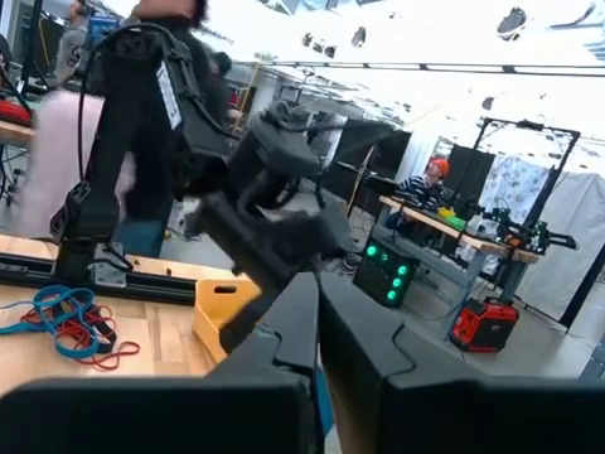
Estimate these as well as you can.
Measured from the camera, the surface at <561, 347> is 13.2 ft away.
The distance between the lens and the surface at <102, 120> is 1.9 ft.
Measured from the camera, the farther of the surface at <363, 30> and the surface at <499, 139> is the surface at <363, 30>.
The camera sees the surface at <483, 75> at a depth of 16.0 ft.
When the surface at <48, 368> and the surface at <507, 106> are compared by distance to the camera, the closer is the surface at <48, 368>.
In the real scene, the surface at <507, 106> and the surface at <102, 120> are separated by 17.1 ft, point to point.
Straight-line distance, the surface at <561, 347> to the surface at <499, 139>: 6.7 ft.
